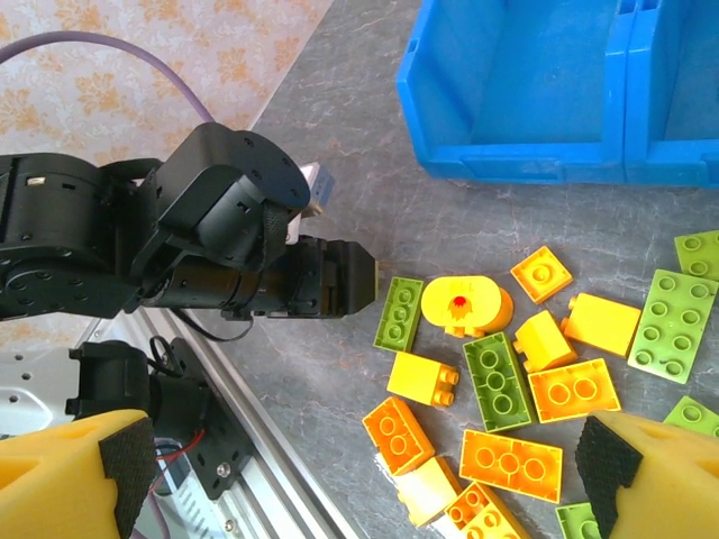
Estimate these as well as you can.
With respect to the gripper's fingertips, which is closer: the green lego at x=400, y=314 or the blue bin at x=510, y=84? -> The green lego
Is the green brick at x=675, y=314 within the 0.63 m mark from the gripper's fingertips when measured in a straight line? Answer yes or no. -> Yes
